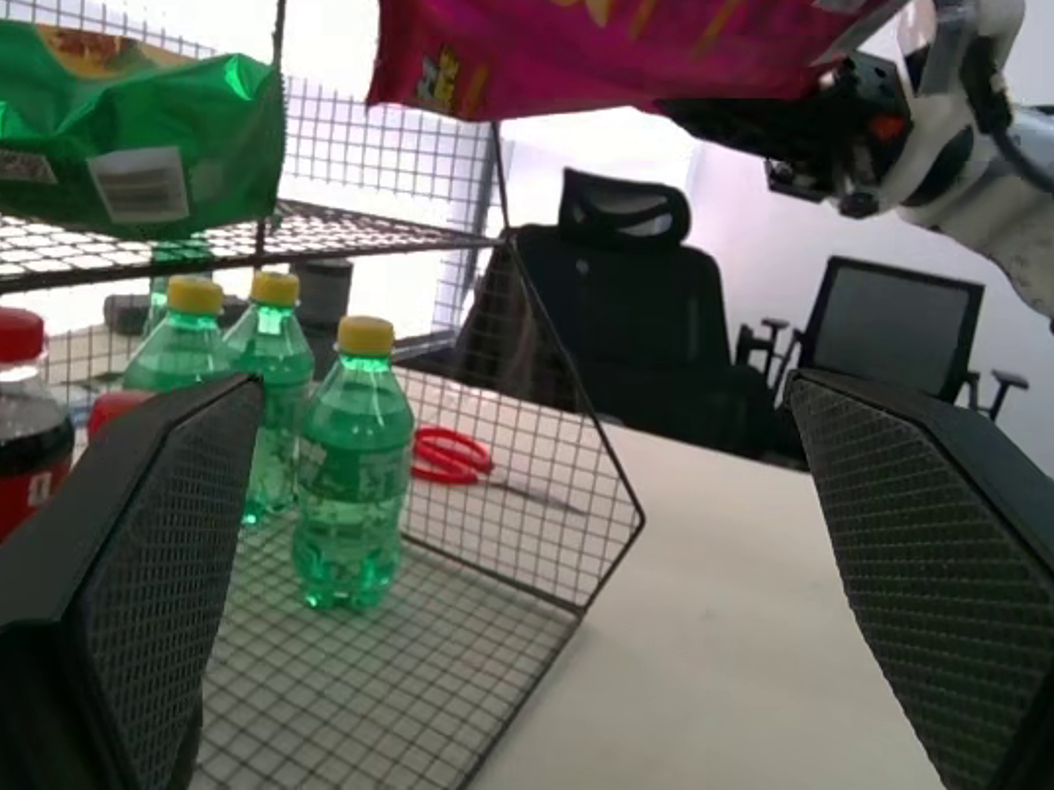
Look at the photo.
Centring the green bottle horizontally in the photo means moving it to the right.
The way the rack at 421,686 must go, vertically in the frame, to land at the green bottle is up.
